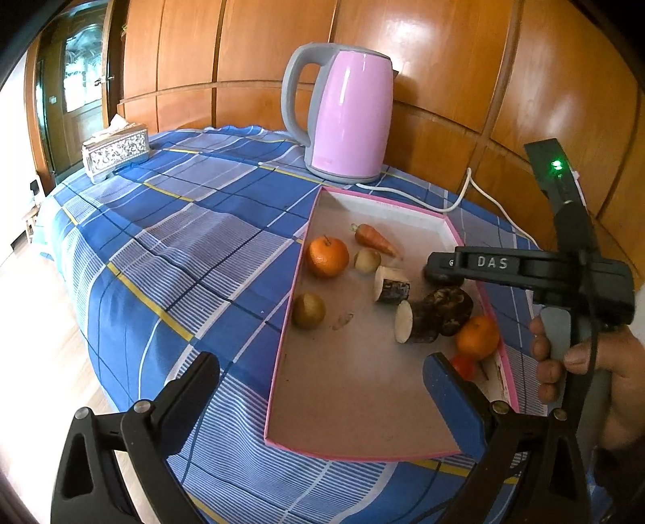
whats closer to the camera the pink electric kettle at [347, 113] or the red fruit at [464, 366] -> red fruit
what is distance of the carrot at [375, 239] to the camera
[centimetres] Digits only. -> 26.7
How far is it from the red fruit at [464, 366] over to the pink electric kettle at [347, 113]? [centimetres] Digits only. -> 36.3
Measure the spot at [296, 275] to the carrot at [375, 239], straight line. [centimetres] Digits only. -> 11.8
